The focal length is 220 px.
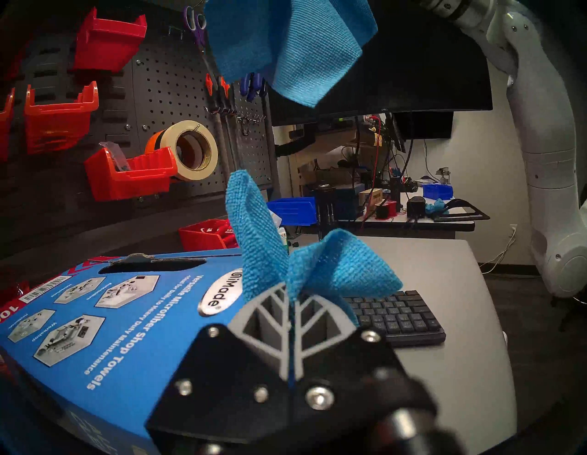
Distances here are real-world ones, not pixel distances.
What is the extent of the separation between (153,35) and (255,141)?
1.361ft

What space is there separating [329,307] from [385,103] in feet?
1.999

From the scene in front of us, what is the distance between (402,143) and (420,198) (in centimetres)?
55.6

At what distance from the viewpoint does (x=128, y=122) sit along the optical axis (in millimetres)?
404

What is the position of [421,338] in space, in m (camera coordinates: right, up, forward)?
(0.174, -0.149, 0.278)

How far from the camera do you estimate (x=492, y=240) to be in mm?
1897

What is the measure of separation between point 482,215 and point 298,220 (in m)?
0.734

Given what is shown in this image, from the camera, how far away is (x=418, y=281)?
454mm

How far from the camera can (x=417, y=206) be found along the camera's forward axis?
88.8cm

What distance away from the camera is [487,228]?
1.892 m

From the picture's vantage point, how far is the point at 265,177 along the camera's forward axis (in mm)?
799

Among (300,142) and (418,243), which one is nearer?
(418,243)

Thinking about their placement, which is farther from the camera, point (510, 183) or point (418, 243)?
point (510, 183)

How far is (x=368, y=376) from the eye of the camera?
0.189 ft

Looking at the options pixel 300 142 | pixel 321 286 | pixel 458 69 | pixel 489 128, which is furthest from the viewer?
pixel 489 128

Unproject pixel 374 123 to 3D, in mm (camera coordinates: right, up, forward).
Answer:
(444, 567, 1153)

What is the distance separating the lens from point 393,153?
6.722ft

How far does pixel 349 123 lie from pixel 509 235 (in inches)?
83.91

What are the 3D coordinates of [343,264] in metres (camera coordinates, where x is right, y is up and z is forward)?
(0.028, -0.020, 0.121)

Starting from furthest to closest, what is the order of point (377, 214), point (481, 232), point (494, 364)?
1. point (481, 232)
2. point (377, 214)
3. point (494, 364)

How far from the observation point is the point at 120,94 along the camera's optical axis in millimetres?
379

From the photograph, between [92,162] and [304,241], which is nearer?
[92,162]

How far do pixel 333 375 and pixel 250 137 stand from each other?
0.758 metres
